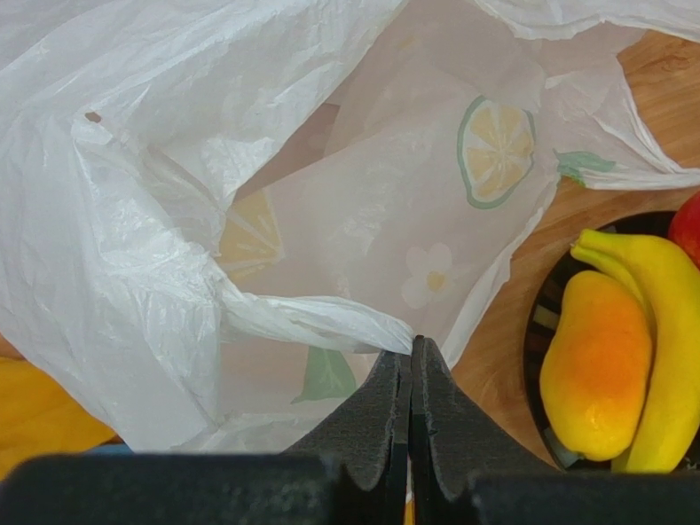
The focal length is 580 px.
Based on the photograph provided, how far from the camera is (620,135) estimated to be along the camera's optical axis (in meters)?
0.36

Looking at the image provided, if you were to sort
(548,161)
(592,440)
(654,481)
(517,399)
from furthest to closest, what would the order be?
1. (517,399)
2. (548,161)
3. (592,440)
4. (654,481)

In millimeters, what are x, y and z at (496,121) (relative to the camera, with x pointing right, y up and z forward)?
(78, 75, 301)

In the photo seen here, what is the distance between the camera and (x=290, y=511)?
32mm

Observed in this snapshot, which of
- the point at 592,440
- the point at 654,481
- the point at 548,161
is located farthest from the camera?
the point at 548,161

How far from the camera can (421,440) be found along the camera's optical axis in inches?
3.30

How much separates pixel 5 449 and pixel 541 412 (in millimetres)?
344

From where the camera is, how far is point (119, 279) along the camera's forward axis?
154 mm

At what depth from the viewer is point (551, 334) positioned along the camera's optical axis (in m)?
0.37

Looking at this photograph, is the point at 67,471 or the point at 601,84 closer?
the point at 67,471

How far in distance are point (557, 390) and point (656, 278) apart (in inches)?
3.63

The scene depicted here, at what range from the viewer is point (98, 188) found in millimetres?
156

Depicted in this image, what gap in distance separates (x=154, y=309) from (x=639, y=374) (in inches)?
11.09

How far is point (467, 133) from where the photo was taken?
29.0cm

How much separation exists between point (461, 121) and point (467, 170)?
2.6cm

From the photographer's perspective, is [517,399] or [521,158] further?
[517,399]

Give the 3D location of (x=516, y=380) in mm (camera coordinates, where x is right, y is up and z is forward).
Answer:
(116, -82, 389)

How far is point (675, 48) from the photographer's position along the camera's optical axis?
0.45 m

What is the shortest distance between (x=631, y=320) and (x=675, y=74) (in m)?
0.24

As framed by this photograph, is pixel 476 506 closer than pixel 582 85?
Yes

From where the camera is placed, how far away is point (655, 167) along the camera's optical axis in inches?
14.30

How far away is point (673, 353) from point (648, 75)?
9.96 inches

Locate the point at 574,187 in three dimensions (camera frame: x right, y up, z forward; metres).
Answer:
(0.172, 0.057, 0.425)
